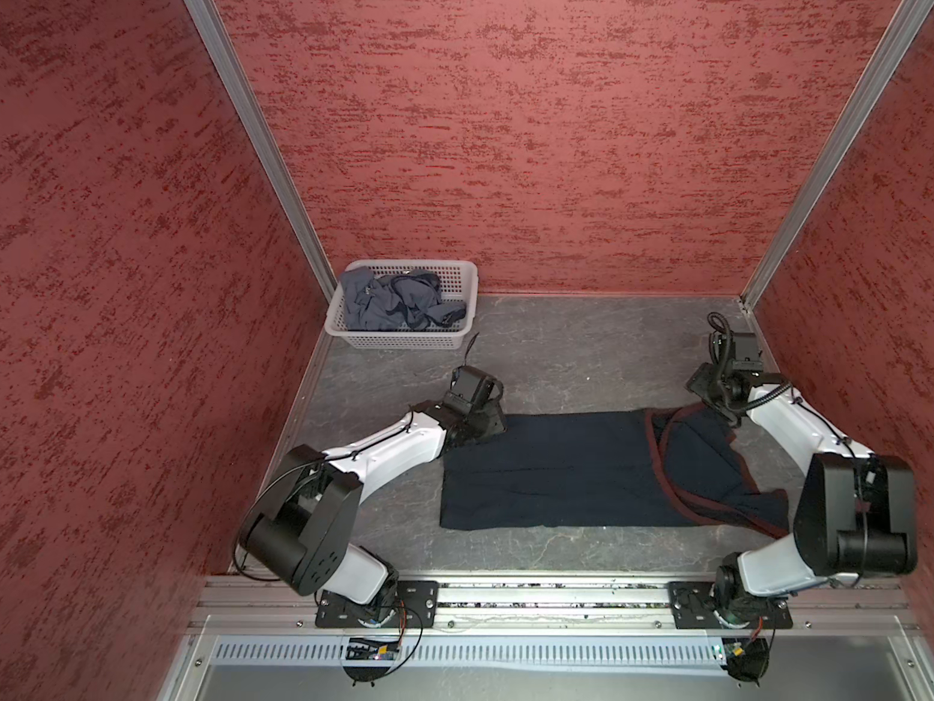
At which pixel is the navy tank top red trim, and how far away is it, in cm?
(639, 468), 89.2 cm
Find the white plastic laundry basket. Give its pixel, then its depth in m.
(374, 304), 1.101 m
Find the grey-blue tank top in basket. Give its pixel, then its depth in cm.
(371, 300), 111.2 cm
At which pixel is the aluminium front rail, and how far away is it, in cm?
(530, 611), 76.0 cm
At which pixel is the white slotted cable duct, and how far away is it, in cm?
(421, 653), 71.3 cm
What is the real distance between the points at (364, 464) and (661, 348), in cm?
84.4
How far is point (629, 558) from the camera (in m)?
0.809
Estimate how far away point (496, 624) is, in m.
0.740
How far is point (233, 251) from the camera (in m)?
0.846
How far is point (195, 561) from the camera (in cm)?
75.7
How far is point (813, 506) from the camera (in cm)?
48.3
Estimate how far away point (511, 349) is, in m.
1.124
